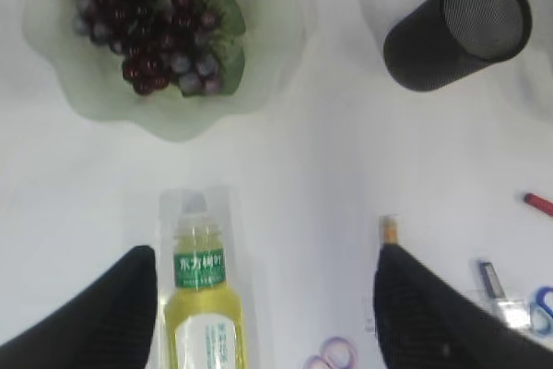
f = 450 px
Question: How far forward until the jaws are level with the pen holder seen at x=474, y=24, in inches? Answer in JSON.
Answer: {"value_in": 13.8}

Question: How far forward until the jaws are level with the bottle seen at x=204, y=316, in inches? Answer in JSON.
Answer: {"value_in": 6.8}

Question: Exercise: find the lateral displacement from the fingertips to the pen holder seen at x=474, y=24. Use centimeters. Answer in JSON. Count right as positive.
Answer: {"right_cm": 20.0}

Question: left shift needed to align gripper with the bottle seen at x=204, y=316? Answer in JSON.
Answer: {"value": true}

